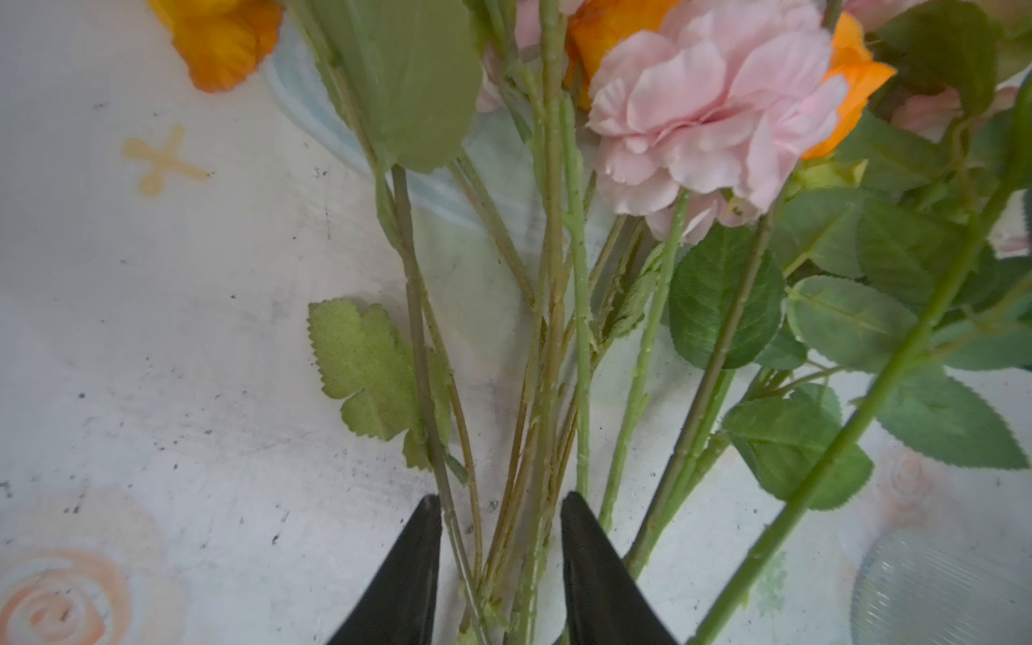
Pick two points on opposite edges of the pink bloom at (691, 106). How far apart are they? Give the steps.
Physical span ≈ 7.4 cm
Edges: (592, 108), (839, 104)
Apparent span = sqrt((839 - 592)^2 + (108 - 104)^2) = 247 px
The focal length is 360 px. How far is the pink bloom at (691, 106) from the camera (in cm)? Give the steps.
Depth = focal length * physical span / apparent span = 360 * 7.4 / 247 = 10.8 cm
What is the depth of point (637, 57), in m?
0.102
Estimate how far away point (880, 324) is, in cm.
12.9
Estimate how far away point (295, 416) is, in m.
0.126
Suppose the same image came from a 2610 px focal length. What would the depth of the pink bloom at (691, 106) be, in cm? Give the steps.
Depth = focal length * physical span / apparent span = 2610 * 7.4 / 247 = 78.2 cm
